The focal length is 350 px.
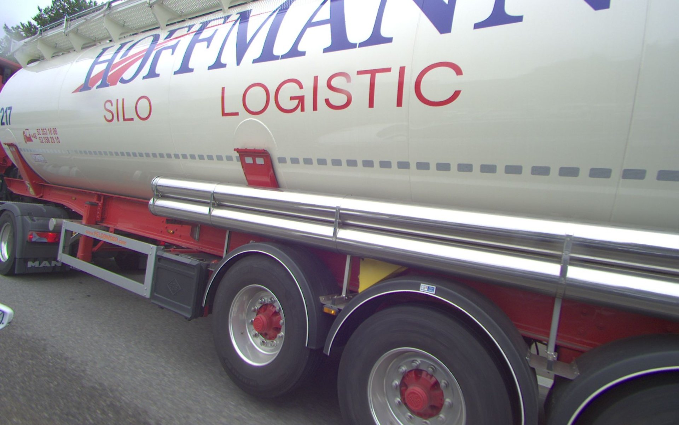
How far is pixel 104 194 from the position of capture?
4.73 meters

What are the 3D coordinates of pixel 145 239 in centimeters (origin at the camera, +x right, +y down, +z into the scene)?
(-242, 20, 432)

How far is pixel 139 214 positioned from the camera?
4.50m

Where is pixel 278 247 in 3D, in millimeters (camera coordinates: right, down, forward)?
(-583, 231, 3258)

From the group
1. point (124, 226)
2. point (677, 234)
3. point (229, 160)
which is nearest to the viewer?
point (677, 234)

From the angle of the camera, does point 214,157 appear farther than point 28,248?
No

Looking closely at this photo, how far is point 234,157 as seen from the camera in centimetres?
309

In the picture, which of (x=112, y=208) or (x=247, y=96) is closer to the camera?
(x=247, y=96)

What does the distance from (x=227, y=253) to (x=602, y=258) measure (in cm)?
313

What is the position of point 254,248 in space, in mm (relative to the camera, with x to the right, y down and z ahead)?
(-852, 246, 3439)

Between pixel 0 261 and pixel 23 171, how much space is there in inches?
82.2

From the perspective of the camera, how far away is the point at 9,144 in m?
6.99

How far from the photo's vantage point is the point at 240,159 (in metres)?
3.05

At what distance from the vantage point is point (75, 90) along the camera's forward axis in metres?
4.43

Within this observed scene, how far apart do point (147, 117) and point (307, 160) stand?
209cm

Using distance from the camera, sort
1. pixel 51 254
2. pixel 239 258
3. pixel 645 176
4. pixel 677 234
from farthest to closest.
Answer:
pixel 51 254 → pixel 239 258 → pixel 677 234 → pixel 645 176

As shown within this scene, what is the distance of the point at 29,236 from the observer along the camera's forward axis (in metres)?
5.12

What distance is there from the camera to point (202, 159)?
132 inches

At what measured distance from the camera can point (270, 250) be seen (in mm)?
3326

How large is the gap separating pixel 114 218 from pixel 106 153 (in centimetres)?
99

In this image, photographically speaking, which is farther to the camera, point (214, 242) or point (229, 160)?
point (214, 242)

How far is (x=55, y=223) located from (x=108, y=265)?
91cm

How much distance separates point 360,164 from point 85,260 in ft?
15.5
